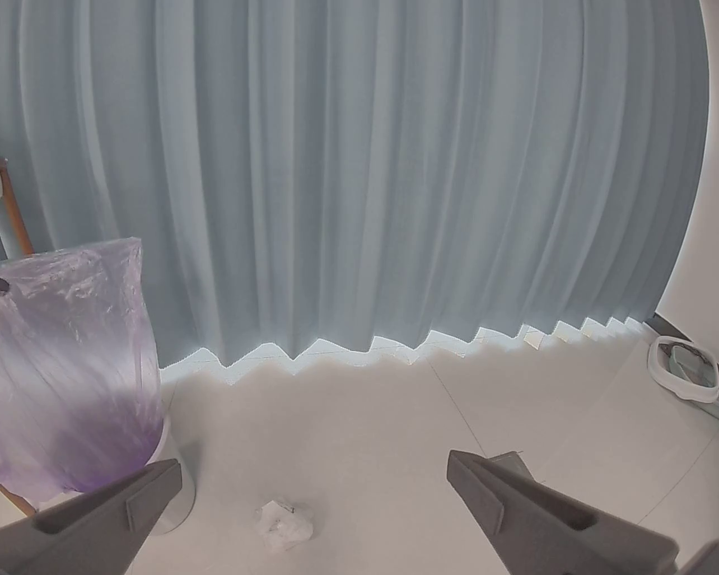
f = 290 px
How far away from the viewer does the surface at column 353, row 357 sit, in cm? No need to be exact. It's roughly 84 cm from the lens.
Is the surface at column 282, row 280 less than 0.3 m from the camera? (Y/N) N
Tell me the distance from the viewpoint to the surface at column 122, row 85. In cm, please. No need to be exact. 41 cm or so.
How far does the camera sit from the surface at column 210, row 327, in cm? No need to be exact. Looks like 72 cm.
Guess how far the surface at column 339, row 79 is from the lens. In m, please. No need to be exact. The depth is 0.56 m.
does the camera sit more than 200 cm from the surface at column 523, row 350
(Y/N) N
